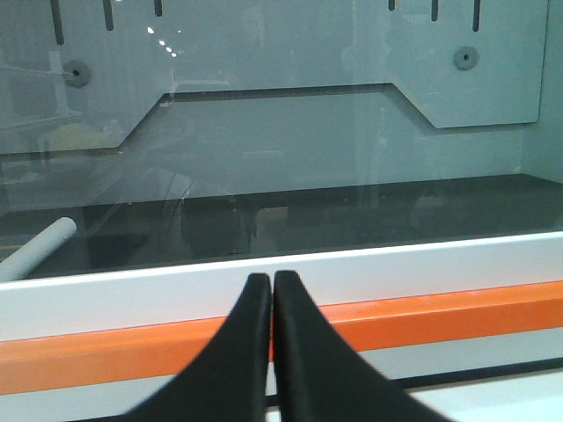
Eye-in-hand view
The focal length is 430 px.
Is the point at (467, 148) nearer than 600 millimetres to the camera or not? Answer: No.
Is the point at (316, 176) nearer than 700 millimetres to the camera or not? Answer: No.
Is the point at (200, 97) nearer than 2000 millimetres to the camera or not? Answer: Yes.
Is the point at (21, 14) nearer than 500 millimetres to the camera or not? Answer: No.
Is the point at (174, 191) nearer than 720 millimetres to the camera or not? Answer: No.
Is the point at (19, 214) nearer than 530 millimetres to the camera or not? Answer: No.
